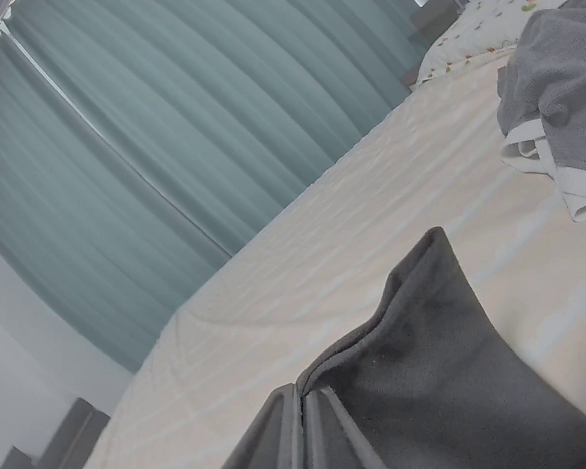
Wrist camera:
(1) Depth to the surface at x=500, y=63, please. Measure in cm.
Solution: 41.5 centimetres
(2) How do the surface at x=381, y=240 and the surface at x=121, y=173 compare, which is closer to the camera?
Solution: The surface at x=381, y=240
(3) Distance from camera: which is greater, the surface at x=156, y=364 or the surface at x=227, y=368?
Solution: The surface at x=156, y=364
(4) The surface at x=273, y=30 is how far from the camera? Measure in cm.
Solution: 109.5 centimetres
(5) How distant is the surface at x=121, y=173 from the surface at x=500, y=63? Measure in cm.
Solution: 172.3 centimetres
